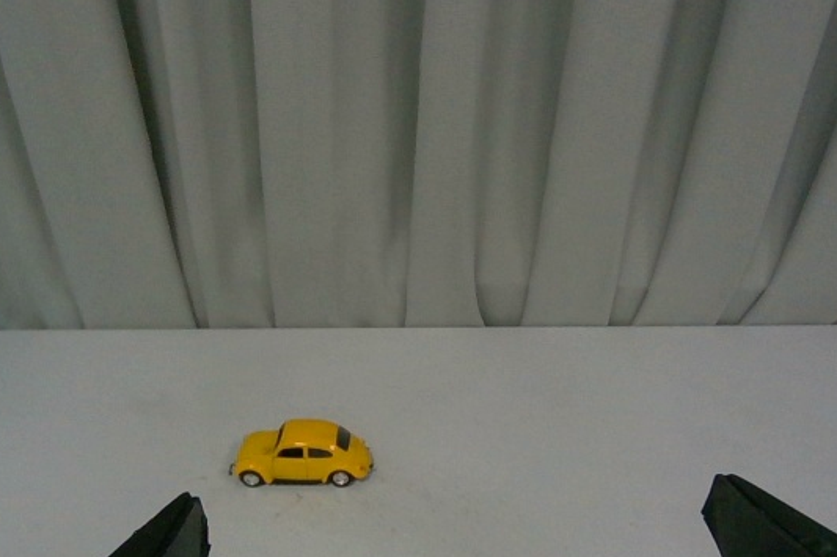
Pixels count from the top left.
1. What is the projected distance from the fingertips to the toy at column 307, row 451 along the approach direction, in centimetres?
28 cm
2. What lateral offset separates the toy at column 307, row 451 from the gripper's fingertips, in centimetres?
Left: 6 cm
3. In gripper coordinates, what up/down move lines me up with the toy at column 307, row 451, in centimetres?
Down: 22 cm
